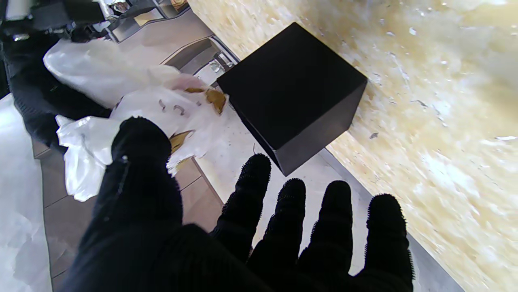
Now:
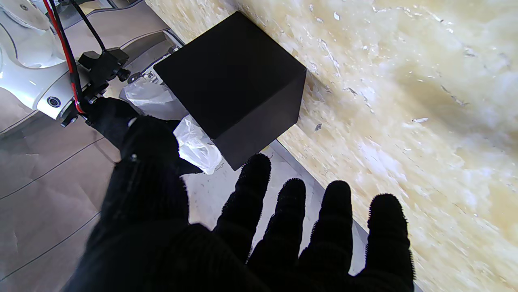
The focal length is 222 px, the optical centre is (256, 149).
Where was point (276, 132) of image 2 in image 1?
[329, 139]
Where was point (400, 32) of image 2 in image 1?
[491, 50]
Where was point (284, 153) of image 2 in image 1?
[329, 158]
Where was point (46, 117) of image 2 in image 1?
hidden
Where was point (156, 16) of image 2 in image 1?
[202, 24]
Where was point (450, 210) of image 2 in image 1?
out of view
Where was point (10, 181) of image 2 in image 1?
hidden
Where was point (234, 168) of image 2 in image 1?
[286, 174]
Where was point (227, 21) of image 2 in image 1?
[285, 32]
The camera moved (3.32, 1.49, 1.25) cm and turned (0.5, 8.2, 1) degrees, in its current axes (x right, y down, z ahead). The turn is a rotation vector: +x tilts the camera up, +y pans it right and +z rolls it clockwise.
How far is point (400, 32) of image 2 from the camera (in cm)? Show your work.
In image 1: (491, 50)
Lens distortion: too large to triangulate
Estimated depth ≈ 15.5 cm
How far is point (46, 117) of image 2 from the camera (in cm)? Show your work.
In image 1: hidden, so can't triangulate
Estimated depth ≈ 72.9 cm
